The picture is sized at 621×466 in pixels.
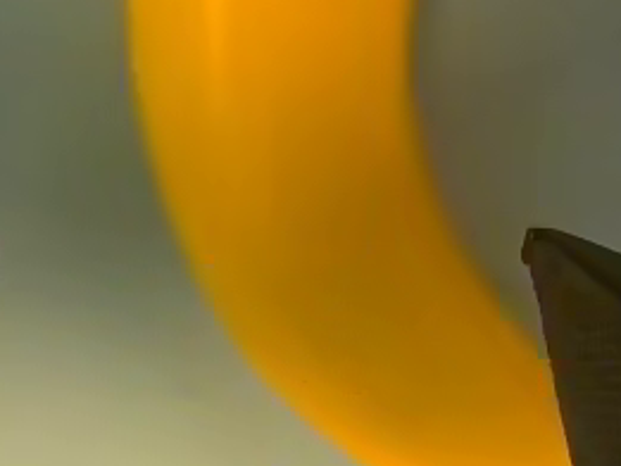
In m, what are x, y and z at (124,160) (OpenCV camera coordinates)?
(-0.028, -0.011, 0.138)

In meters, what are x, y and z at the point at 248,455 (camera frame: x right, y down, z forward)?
(-0.011, 0.040, 0.169)

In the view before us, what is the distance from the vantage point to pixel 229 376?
161mm

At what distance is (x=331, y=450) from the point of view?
0.572 ft

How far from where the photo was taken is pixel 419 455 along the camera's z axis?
0.487 feet

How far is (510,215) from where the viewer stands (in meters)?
0.159

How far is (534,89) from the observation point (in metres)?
0.149

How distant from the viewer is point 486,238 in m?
0.160

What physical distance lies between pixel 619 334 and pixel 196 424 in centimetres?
8.0

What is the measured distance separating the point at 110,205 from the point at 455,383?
5.9 centimetres

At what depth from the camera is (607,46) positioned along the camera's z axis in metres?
0.149

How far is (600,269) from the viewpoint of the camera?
11.5 cm

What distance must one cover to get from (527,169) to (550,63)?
18 mm

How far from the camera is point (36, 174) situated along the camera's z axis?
135 millimetres

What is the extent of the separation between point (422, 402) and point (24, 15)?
0.081m

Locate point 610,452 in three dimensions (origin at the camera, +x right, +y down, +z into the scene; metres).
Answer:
(0.033, 0.024, 0.109)
